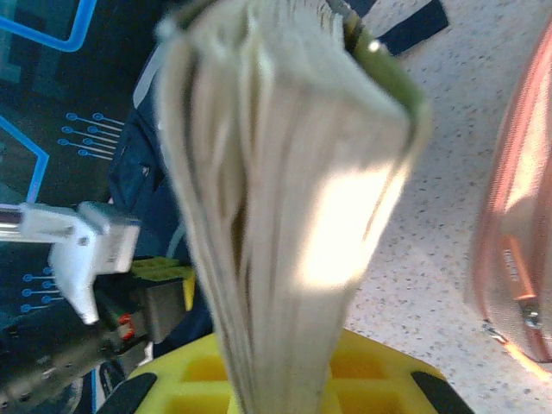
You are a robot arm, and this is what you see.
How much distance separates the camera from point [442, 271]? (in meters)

0.209 meters

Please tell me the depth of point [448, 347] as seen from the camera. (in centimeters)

20.1 centimeters

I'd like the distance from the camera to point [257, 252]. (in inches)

2.0 inches

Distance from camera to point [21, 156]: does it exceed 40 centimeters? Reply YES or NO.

YES

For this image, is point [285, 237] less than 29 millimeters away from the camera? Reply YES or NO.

NO

